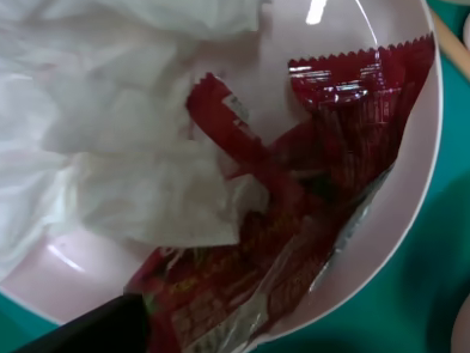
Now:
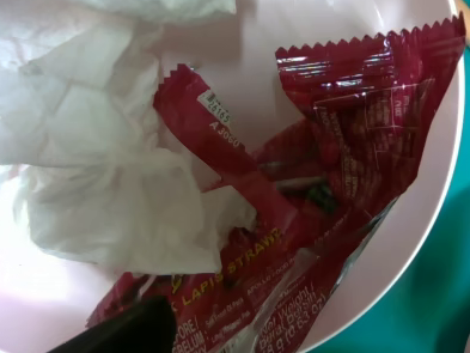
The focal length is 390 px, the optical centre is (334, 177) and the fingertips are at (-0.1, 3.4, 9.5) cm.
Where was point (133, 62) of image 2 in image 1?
[172, 71]
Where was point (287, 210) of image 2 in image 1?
[295, 191]
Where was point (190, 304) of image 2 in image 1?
[210, 277]
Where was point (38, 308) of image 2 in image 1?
[81, 279]
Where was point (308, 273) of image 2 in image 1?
[312, 246]
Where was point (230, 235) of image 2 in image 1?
[246, 217]
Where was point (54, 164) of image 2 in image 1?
[105, 151]
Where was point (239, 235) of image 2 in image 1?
[253, 218]
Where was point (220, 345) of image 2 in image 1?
[236, 307]
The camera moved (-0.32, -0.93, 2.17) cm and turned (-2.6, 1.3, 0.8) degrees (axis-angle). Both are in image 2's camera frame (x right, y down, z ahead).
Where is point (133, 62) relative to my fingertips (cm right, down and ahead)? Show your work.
Match in image 1: (172, 71)
Lens distortion: small
With the camera's turn undone = (172, 71) rotated by (2.6, -1.3, -0.8) degrees = (158, 53)
Disparity in x = 158 - 133 = 25 px
Pixels from centre = 158 - 334 = -176 px
Depth = (focal length × move right - pixels from centre × move ahead) / disparity = (390 × (-0.32) - (-176) × 2.17) / 25 = (-124.8 - (-381.92)) / 25 = 257.12 / 25 = 10.3 cm
Right of the camera = (x - centre x) × depth / focal length = (133 - 334) × 10.3 / 390 = -5.3 cm
Down from the camera = (y - centre y) × depth / focal length = (62 - 177) × 10.3 / 390 = -3.0 cm
From the fingertips = (right, down, depth) - fingertips = (-5.3, -3.0, 10.3) - (-0.1, 3.4, 9.5) = (-5.2, -6.4, 0.8) cm
Would closing now pinch that exact spot? no
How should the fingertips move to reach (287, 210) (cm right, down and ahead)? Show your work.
Match in image 1: (295, 191)
Lens distortion: small
With the camera's turn undone = (295, 191) rotated by (2.6, -1.3, -0.8) degrees = (286, 174)
Disparity in y = 174 - 210 = -36 px
Pixels from centre = 174 - 177 = -3 px
Depth = (focal length × move down - pixels from centre × move ahead) / disparity = (390 × (-0.93) - (-3) × 2.17) / (-36) = (-362.7 - (-6.51)) / (-36) = -356.19 / (-36) = 9.9 cm
Right of the camera = (x - centre x) × depth / focal length = (287 - 334) × 9.9 / 390 = -1.2 cm
Down from the camera = (y - centre y) × depth / focal length = (210 - 177) × 9.9 / 390 = 0.8 cm
From the fingertips = (right, down, depth) - fingertips = (-1.2, 0.8, 9.9) - (-0.1, 3.4, 9.5) = (-1.1, -2.6, 0.4) cm
Would closing now pinch that exact spot? no
